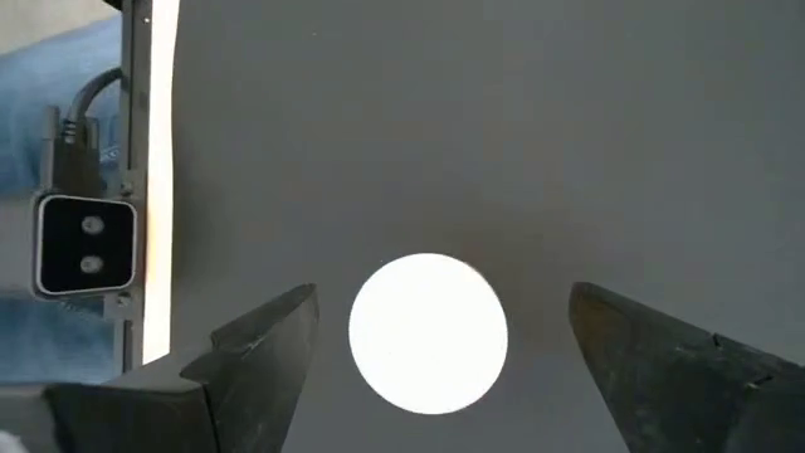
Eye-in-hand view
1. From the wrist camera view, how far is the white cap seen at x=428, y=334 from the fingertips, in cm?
1.5 cm
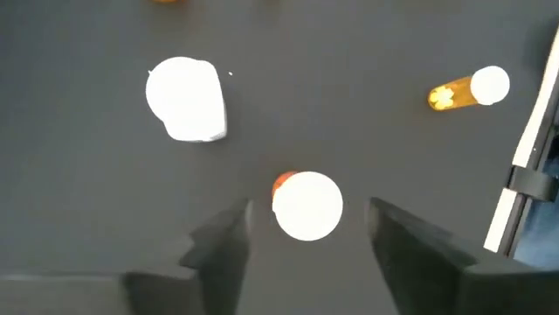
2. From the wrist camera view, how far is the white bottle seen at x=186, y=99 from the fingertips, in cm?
9.2 cm
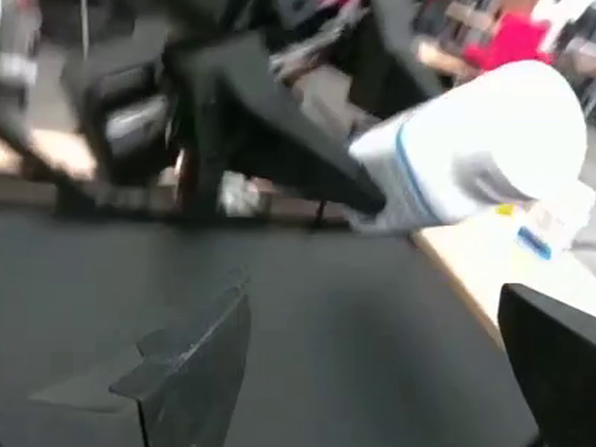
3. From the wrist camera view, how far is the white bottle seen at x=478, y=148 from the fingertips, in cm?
6.1 cm
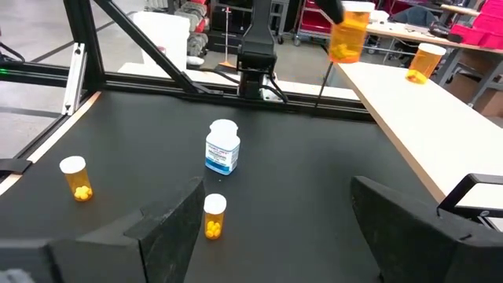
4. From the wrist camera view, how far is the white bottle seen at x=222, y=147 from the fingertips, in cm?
29.2 cm
